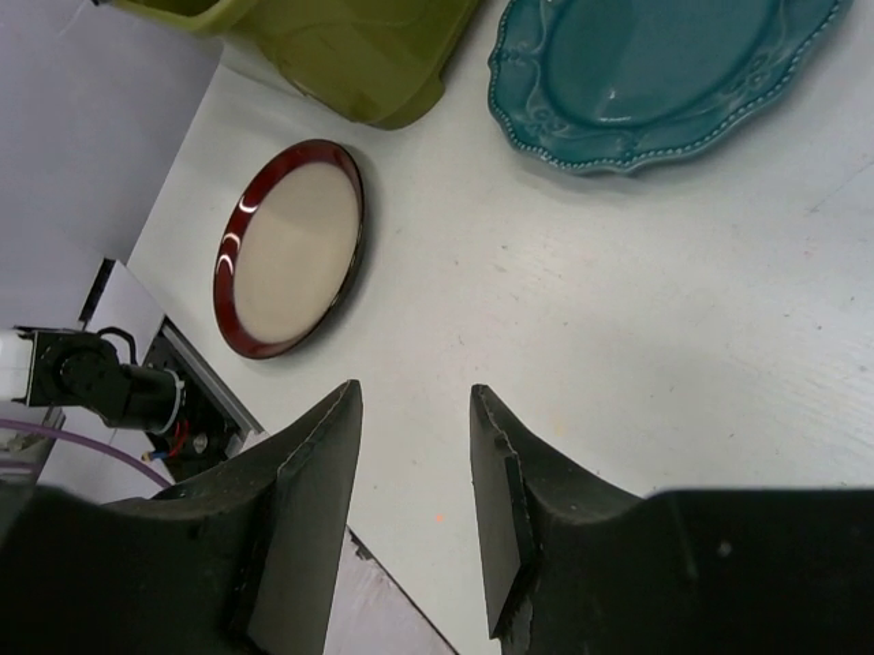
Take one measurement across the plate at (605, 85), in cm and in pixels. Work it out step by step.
Real size: about 17.7 cm
Opposite edges: (490, 86), (787, 86)
Size in the image = 787 - 490 = 297 px
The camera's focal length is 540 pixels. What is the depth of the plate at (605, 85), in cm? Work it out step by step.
Distance from the camera = focal length * real size / size in the image = 540 * 17.7 / 297 = 32.2 cm
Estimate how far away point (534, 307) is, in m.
0.330
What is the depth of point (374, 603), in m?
0.351
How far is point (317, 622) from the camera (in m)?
0.098
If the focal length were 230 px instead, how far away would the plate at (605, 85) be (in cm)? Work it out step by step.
Distance from the camera = focal length * real size / size in the image = 230 * 17.7 / 297 = 13.7 cm
